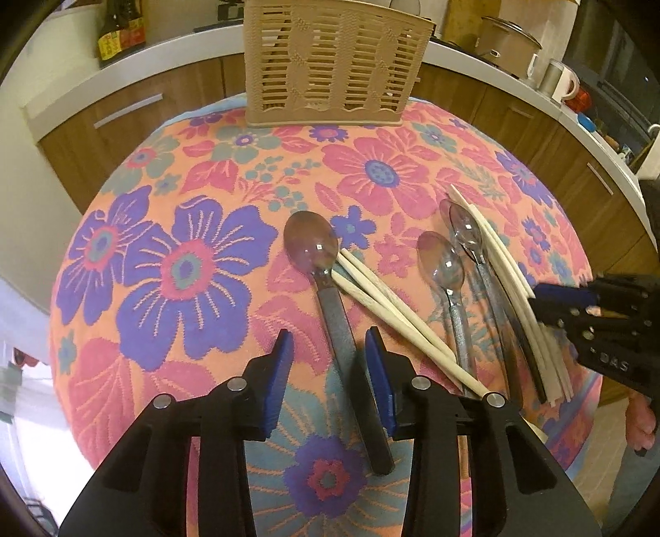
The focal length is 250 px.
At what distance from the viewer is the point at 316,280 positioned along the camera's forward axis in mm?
147

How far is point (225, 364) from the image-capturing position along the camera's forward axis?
0.120 metres

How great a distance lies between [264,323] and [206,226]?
8.3 cm

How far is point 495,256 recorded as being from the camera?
0.547ft

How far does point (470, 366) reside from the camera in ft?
0.420

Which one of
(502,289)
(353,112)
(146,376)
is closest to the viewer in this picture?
(146,376)

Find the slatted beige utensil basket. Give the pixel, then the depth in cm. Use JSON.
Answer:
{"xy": [334, 70], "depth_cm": 18.8}

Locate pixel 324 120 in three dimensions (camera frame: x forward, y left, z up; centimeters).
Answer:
(24.0, 0.6, 16.6)

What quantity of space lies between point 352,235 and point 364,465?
14.2cm

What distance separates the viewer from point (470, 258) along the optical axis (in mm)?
173

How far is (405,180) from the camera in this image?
0.209 meters

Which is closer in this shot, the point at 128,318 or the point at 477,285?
the point at 128,318

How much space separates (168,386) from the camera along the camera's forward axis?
0.108 meters

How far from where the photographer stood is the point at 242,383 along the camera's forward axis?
72 millimetres

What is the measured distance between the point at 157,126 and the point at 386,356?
0.492 m

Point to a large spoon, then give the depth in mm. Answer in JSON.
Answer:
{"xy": [330, 296], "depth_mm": 141}

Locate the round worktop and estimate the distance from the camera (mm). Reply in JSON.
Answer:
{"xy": [173, 313], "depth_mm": 128}

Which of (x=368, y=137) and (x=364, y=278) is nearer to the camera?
(x=364, y=278)

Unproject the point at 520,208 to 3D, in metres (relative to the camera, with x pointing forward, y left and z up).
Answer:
(0.224, -0.220, 0.075)

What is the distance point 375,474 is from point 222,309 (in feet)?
0.404
